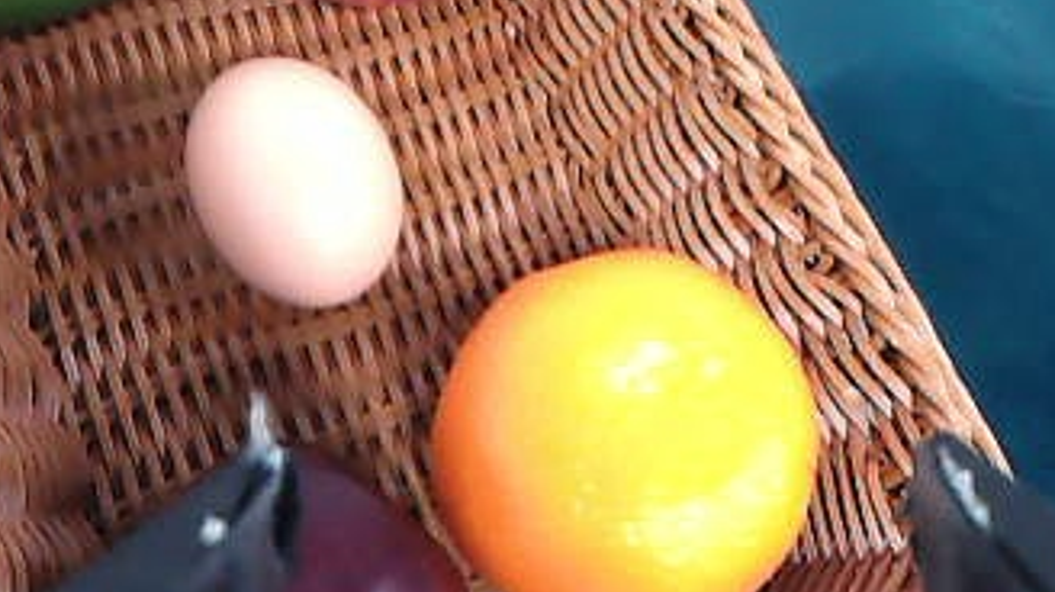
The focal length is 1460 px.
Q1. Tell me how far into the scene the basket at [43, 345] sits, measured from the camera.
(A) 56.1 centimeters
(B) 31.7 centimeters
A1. B

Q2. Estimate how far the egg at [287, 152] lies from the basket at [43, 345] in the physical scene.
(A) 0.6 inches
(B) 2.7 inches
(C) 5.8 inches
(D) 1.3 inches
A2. B

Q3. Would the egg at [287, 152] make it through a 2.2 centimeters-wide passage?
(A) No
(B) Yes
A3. A

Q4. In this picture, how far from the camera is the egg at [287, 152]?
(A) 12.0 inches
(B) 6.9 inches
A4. A

